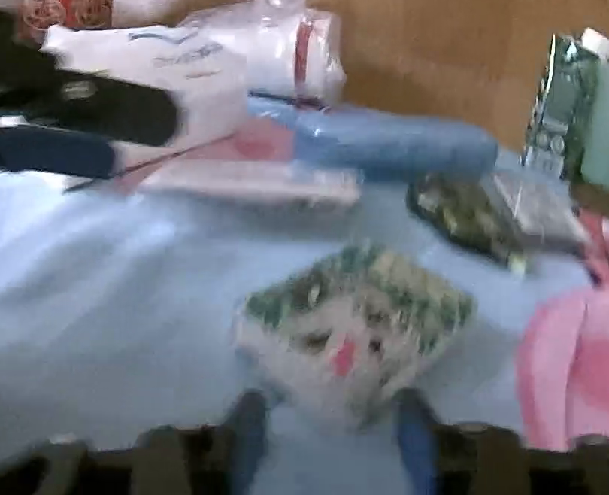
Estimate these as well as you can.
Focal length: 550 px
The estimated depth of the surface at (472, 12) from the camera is 0.493 m.
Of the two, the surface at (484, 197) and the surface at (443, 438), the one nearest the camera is the surface at (443, 438).
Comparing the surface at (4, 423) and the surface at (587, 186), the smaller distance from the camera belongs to the surface at (4, 423).
